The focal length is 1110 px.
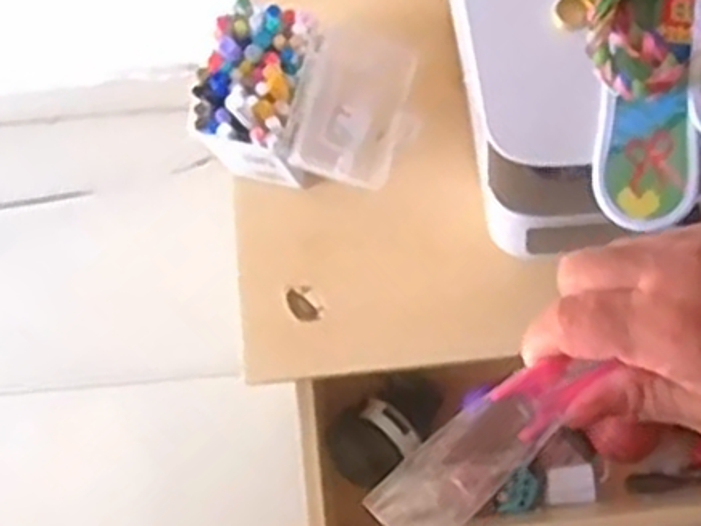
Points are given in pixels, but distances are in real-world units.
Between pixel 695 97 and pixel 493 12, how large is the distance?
0.408 ft

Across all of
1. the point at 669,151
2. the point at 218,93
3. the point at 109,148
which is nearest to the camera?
the point at 669,151

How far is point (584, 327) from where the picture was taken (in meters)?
0.361

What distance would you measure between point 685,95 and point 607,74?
0.147ft

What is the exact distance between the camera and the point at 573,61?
24.01 inches

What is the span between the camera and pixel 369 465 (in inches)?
39.40

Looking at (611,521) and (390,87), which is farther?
(611,521)

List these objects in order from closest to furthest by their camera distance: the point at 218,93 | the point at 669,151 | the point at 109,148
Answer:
the point at 669,151 → the point at 218,93 → the point at 109,148

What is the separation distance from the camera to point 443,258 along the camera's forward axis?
3.013ft

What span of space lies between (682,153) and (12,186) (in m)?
1.004

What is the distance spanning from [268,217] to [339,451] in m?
0.242

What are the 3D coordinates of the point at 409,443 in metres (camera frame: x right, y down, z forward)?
(0.052, 0.157, 0.969)

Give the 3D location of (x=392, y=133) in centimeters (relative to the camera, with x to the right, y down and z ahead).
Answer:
(3.2, -9.6, 83.4)

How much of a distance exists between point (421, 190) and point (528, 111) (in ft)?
0.950

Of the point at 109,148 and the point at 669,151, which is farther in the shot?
the point at 109,148

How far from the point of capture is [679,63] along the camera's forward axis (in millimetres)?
590

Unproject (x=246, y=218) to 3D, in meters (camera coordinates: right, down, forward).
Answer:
(-0.082, -0.035, 0.901)

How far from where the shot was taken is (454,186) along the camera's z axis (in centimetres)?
89.8

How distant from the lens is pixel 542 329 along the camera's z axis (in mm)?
372

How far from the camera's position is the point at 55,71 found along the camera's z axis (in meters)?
1.361

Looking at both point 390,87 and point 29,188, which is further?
point 29,188

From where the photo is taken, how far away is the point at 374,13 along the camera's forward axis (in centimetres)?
90.7

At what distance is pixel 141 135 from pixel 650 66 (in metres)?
0.855
